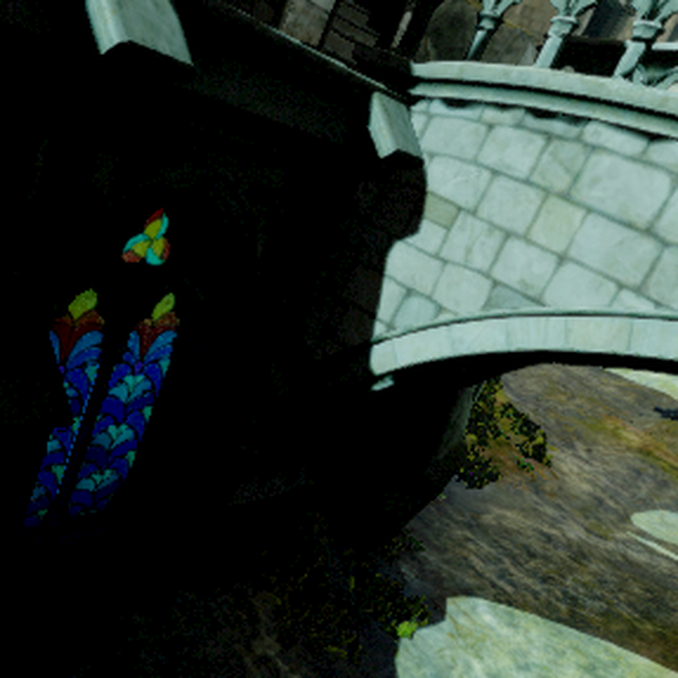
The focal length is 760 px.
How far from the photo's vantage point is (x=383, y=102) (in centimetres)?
710

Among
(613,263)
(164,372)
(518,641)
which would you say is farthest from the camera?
(518,641)

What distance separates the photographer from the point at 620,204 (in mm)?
6765

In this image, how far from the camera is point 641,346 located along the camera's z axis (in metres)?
6.64

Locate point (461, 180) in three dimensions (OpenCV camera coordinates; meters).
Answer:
(1.09, -1.42, 7.47)

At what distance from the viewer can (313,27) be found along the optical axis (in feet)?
28.9

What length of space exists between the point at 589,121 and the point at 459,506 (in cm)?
982

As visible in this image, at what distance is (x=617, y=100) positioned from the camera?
261 inches

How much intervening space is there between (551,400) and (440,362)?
20692mm

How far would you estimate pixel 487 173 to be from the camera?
734 cm

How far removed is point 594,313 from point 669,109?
1606 millimetres

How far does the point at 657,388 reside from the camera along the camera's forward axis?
32.6m

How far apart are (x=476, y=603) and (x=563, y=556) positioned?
3.81 metres

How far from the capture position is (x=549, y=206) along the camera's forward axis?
7.06 meters

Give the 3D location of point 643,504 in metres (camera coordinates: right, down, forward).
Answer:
(7.79, 4.41, 20.42)

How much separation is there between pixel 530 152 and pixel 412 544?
7595 millimetres

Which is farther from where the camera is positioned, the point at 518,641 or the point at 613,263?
the point at 518,641

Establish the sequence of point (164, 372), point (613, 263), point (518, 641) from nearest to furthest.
1. point (613, 263)
2. point (164, 372)
3. point (518, 641)

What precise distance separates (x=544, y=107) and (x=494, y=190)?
76cm

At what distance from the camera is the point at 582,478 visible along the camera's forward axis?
66.0ft

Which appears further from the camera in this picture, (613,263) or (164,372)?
(164,372)

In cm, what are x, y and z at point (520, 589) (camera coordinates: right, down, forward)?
(301, 425, 1275)
